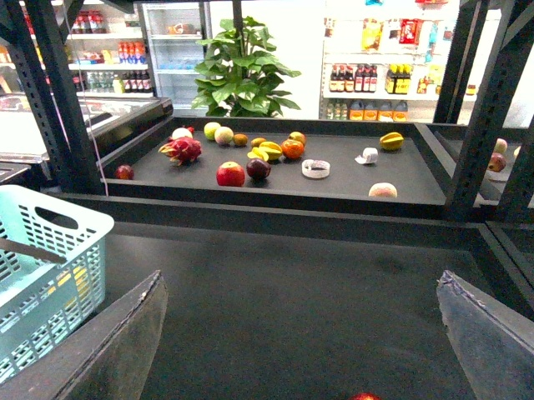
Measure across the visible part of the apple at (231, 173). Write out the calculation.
Physical span ~ 9.2 cm
Edges: (216, 173), (244, 173)
Span in pixels = 244 - 216 = 28 px
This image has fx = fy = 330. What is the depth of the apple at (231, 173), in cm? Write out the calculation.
Distance = focal length * physical span / span in pixels = 330 * 9.2 / 28 = 108.4 cm
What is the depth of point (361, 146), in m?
1.399
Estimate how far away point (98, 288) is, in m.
0.580
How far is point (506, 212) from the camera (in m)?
0.788
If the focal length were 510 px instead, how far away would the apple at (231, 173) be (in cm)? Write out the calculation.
Distance = focal length * physical span / span in pixels = 510 * 9.2 / 28 = 167.6 cm
